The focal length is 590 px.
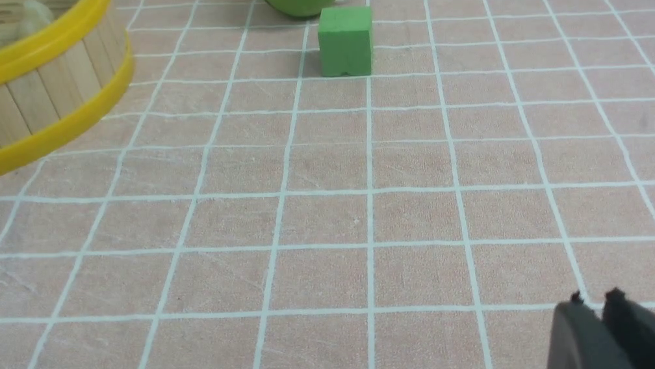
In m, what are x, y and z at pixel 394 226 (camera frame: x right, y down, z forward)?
(0.035, 0.022, 0.308)

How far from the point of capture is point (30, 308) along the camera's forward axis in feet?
0.941

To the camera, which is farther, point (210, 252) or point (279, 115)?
point (279, 115)

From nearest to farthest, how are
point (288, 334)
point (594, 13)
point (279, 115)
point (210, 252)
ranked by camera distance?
point (288, 334) < point (210, 252) < point (279, 115) < point (594, 13)

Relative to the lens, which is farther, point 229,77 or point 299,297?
point 229,77

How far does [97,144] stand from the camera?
1.245 feet

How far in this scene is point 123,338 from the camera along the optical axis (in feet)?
0.883

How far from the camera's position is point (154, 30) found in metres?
0.490

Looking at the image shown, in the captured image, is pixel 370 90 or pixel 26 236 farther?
pixel 370 90

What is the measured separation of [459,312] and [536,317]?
3.4cm

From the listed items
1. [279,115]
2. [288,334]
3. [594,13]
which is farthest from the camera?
[594,13]

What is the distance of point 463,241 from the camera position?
0.973 feet

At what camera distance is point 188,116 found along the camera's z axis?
395 millimetres

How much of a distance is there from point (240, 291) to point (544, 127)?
0.211m

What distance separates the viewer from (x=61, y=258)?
0.310 m

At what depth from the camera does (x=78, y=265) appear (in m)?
0.305

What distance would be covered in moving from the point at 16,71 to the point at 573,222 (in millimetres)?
315

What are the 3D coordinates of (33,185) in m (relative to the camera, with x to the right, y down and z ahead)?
(-0.170, 0.001, 0.354)

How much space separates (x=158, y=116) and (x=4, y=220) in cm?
11.1

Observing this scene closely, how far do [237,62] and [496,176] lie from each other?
0.216 m

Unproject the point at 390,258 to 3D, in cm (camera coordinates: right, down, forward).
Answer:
(3.1, 3.7, 29.2)

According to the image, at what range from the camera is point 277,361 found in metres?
0.254

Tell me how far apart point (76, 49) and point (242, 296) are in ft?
0.642
